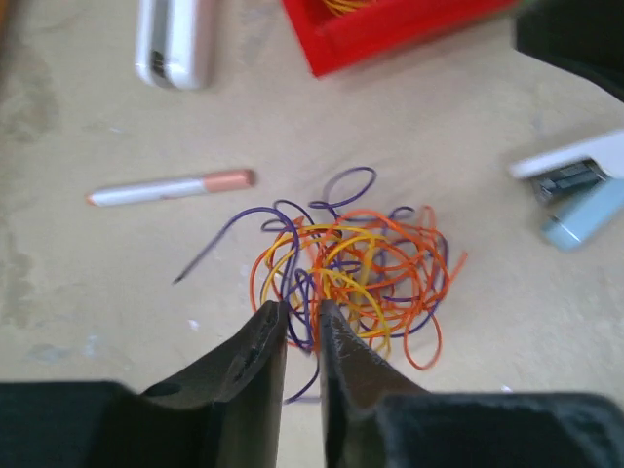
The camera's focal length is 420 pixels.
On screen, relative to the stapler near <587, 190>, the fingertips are lower.
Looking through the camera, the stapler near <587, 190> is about 23.3 centimetres away.
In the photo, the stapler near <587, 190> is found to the right of the gripper.
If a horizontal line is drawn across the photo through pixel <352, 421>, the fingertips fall above it.
